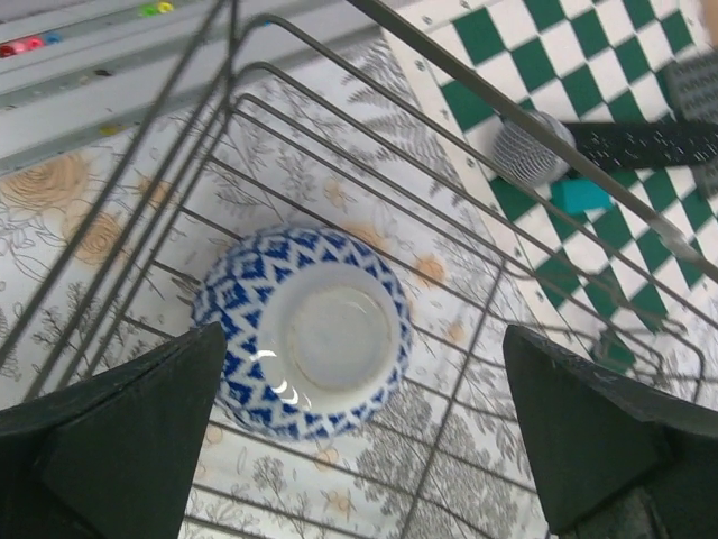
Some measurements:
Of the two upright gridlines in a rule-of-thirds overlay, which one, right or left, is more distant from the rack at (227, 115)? right
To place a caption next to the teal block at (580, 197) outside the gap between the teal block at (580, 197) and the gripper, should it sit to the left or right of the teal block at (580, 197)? right
